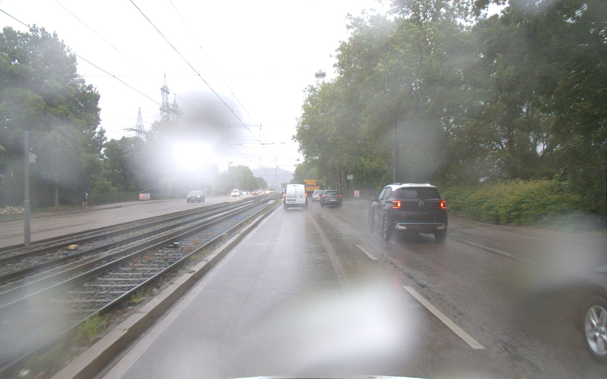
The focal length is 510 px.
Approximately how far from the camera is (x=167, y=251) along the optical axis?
15.3m

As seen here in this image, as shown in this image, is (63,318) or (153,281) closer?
(63,318)

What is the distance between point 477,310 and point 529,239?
8.96 meters

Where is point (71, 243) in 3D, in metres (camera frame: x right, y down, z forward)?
(-8.36, 1.92, 18.04)

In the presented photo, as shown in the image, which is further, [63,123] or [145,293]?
[63,123]

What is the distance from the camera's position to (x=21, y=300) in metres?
8.57

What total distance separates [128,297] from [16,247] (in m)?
9.36

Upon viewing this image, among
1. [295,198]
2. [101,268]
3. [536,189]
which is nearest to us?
[101,268]

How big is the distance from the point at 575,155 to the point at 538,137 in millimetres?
12317

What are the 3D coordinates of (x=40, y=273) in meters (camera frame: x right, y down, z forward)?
(-5.92, 1.83, 11.27)

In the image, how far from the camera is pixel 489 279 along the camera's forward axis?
871cm

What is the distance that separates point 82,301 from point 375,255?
6.15 meters

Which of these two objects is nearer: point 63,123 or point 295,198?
point 295,198

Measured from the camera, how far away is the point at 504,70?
15.4m

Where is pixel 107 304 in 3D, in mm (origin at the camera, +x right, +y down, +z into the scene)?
(-3267, 1836, 8323)

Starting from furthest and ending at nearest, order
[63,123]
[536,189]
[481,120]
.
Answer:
[63,123]
[481,120]
[536,189]

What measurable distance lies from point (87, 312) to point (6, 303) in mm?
1636

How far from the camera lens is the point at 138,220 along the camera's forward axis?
26.8m

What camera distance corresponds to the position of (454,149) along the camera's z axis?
2785 cm

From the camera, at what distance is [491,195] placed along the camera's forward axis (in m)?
23.1

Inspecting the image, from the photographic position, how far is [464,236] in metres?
16.3

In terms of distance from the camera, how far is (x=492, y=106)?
88.6 feet

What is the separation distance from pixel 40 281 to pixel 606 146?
1597 centimetres
